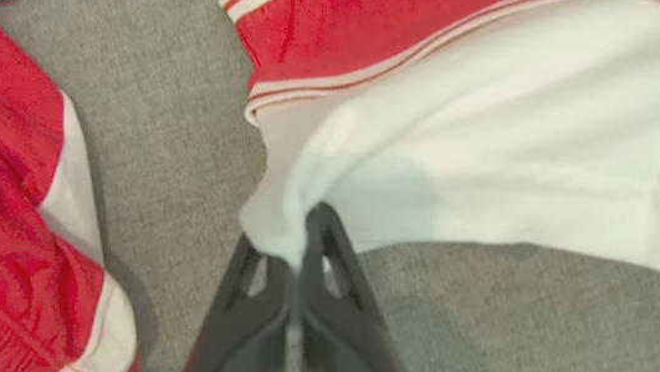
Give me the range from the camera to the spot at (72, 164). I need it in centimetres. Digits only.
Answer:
21.8
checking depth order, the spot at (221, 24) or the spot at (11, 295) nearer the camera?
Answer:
spot at (11, 295)
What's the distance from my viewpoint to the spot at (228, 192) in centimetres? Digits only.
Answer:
24.0
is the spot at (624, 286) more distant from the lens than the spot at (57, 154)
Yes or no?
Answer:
yes
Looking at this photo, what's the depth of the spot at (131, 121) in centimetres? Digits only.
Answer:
24.1
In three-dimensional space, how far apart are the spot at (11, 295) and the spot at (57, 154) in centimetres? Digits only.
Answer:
5.3
